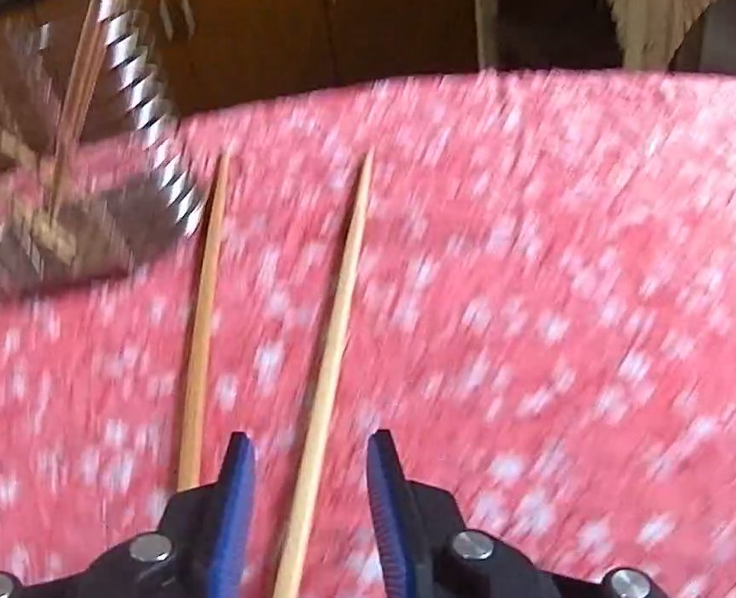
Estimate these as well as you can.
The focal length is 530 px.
[INFO] distance camera to the point at (161, 481) (meters): 0.168
[INFO] the chopstick at (328, 351) or the point at (348, 26) in front: chopstick at (328, 351)
[INFO] the metal slatted utensil holder at (143, 78) vs the point at (319, 18) closest: metal slatted utensil holder at (143, 78)
[INFO] closest to lens, the point at (262, 544) or the point at (248, 356): point at (262, 544)
[INFO] farther object (the point at (221, 586) | the point at (703, 532)): point at (703, 532)
